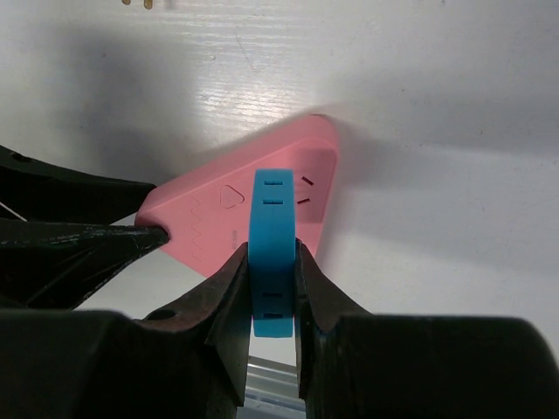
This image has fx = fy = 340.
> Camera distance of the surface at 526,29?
156 millimeters
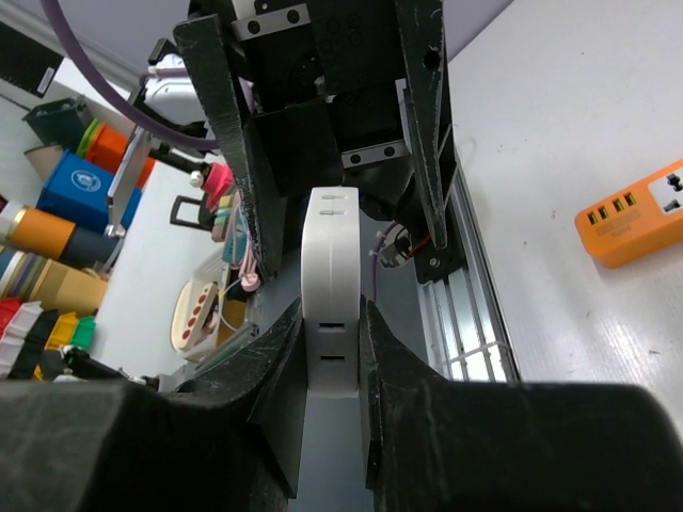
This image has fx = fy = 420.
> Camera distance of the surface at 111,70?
670 millimeters
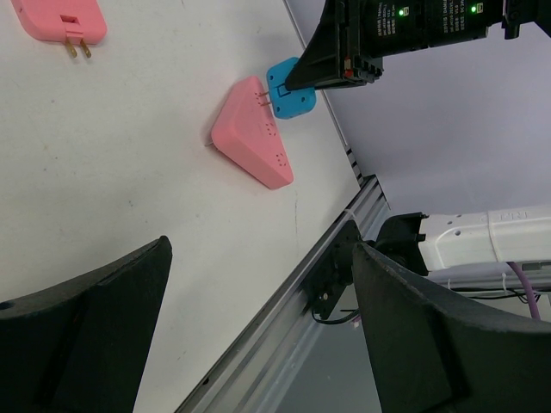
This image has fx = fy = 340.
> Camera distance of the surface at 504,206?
653 millimeters
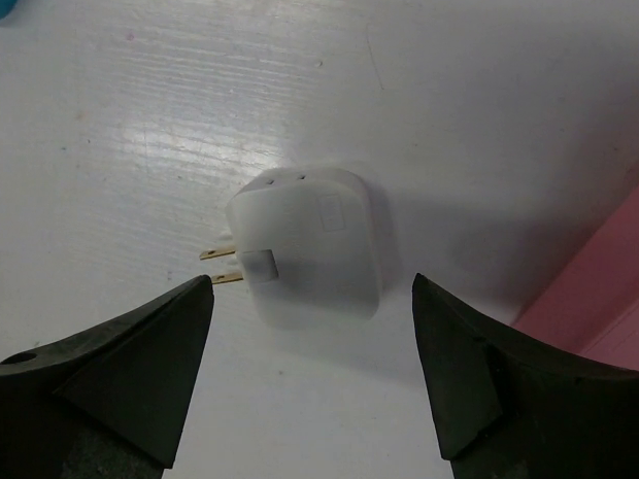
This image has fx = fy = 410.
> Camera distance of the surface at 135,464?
93 millimeters
